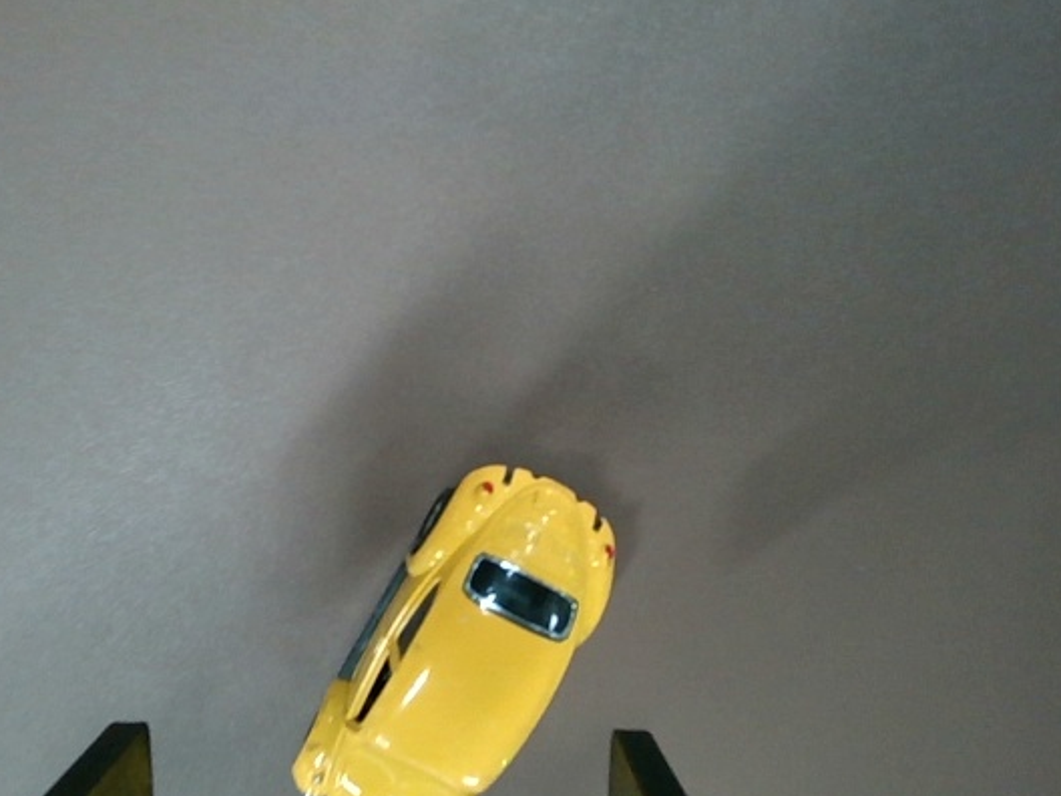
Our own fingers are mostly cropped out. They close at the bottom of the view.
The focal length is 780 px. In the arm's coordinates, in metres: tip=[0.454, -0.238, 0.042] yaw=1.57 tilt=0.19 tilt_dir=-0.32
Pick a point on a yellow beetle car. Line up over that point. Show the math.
Yellow beetle car: pixel (463, 664)
Spot straight below the gripper: (390, 724)
Offset right in the image ≈ 0.018 m
Offset up in the image ≈ 0.016 m
Image right, in the arm's axes = (cos(yaw), sin(yaw)) = (cos(1.57), sin(1.57)) = (0.001, 1.000)
Image up, in the arm's axes = (-sin(yaw), cos(yaw)) = (-1.000, 0.001)
Move = offset right × image right + offset up × image up = 0.018 × (0.001, 1.000) + 0.016 × (-1.000, 0.001) = (-0.016, 0.018) m
Goal = tip + move = (0.454, -0.238) + (-0.016, 0.018) = (0.438, -0.220) m
Length of the move = √((-0.016)² + 0.018²) = 0.024 m
Lined up to begin with (within 0.02 m)? 0.024 ≥ 0.02, so no
